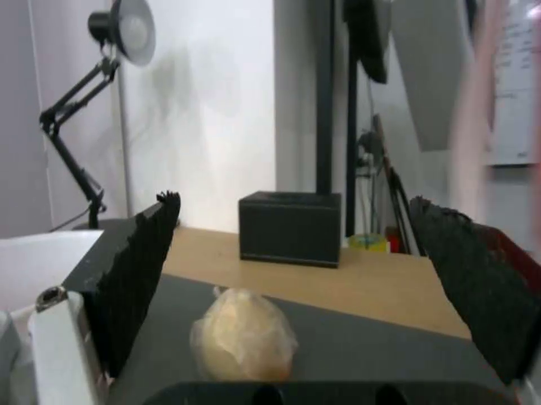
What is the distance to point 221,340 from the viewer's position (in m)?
0.26

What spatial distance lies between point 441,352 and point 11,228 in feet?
3.91

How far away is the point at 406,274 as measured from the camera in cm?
49.1

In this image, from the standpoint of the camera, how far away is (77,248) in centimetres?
36.7

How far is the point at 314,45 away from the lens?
0.85m

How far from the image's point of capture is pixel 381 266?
0.52 m

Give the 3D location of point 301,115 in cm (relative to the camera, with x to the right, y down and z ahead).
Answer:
(8.7, -19.2, 80.9)

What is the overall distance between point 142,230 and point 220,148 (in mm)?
662

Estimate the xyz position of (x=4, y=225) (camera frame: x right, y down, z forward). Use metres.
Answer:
(-0.860, 0.060, 0.864)

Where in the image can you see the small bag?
(245, 340)

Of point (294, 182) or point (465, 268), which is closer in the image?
point (465, 268)

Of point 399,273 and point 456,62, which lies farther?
point 456,62

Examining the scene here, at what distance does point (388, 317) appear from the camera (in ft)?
1.20

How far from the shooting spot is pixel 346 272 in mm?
491

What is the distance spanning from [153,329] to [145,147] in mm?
613

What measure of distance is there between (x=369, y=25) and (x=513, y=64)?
2010 millimetres

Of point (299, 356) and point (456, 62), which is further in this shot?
point (456, 62)

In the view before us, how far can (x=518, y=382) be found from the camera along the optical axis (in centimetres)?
7.5
